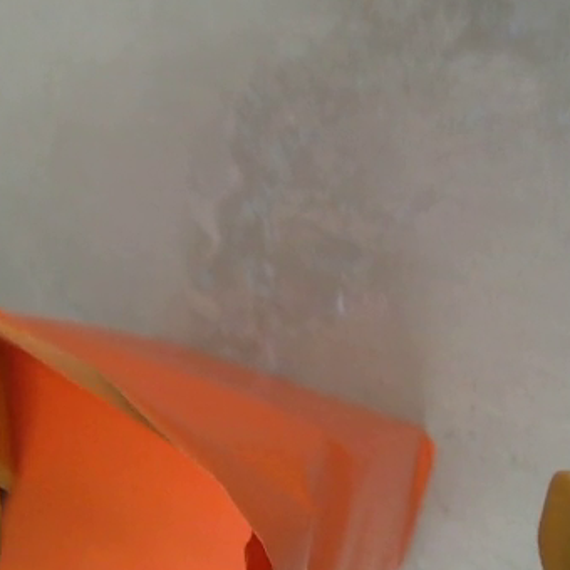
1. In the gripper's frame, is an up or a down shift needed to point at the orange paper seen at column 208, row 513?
Down.
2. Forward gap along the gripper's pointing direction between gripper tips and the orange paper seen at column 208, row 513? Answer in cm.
4.0 cm.
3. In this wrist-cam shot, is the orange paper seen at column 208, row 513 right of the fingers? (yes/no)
No.
